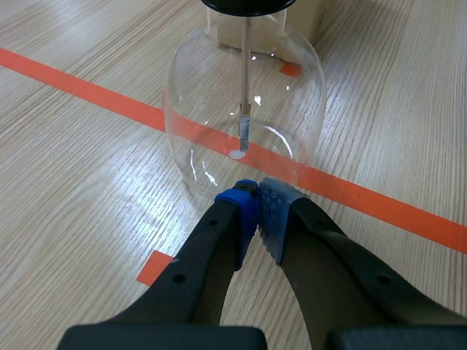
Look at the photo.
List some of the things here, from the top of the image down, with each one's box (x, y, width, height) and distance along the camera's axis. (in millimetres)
1. beige cardboard box: [208, 0, 124, 63]; 113 mm
2. clear glass bulb: [164, 12, 162, 185]; 212 mm

